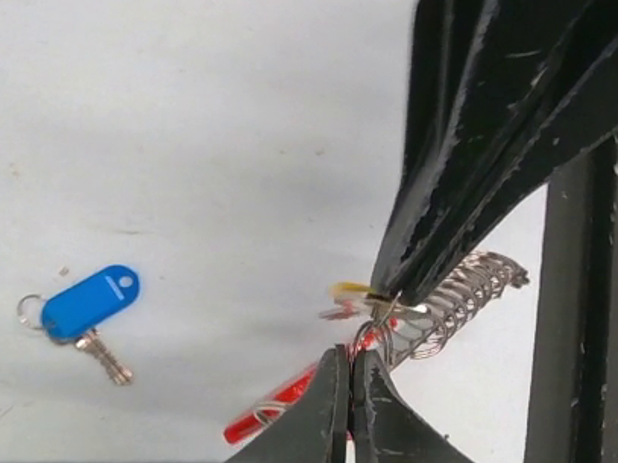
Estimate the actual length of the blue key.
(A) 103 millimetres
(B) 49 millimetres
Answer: B
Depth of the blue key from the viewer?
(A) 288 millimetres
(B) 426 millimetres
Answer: A
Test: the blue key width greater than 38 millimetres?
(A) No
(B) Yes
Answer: A
